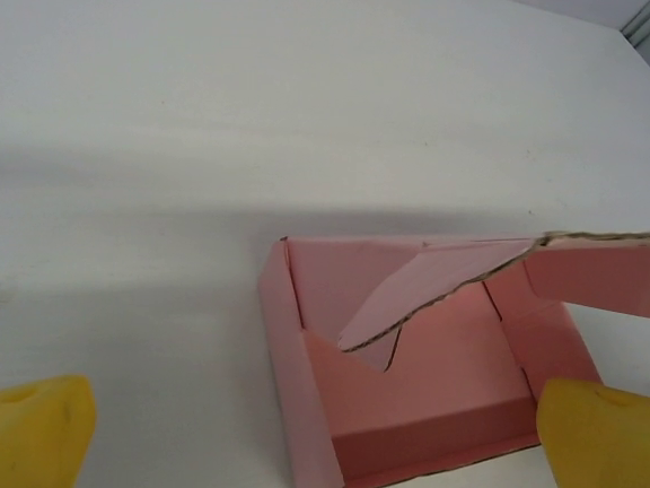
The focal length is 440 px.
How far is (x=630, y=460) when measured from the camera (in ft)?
0.229

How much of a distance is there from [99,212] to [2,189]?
45 millimetres

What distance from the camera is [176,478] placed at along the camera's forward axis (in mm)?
170

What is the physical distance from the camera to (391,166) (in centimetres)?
31.3

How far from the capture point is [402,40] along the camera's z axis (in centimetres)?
41.4

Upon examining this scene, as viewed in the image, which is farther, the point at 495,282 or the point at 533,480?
the point at 495,282

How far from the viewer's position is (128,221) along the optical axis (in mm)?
219

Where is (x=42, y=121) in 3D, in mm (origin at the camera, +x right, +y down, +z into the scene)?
(-153, -66, 230)

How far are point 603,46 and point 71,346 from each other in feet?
2.300

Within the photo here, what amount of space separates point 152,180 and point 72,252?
0.058 metres

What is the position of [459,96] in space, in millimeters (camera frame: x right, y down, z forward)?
(121, -132, 397)

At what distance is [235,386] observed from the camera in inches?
7.73

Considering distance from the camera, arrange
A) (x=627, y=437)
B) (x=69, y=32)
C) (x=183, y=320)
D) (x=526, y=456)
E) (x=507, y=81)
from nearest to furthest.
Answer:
(x=627, y=437) → (x=183, y=320) → (x=526, y=456) → (x=69, y=32) → (x=507, y=81)

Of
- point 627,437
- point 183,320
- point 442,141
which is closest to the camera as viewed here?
point 627,437

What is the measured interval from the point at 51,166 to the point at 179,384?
5.12 inches

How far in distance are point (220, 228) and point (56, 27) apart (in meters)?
0.175

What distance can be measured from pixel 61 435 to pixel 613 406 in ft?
0.330

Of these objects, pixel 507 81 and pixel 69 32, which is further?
pixel 507 81

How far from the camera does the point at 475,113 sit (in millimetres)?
391

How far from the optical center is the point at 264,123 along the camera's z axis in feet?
0.953

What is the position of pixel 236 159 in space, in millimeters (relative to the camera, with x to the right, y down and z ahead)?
(-54, -51, 265)

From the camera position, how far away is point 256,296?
0.733 feet

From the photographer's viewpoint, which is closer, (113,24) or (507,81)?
(113,24)
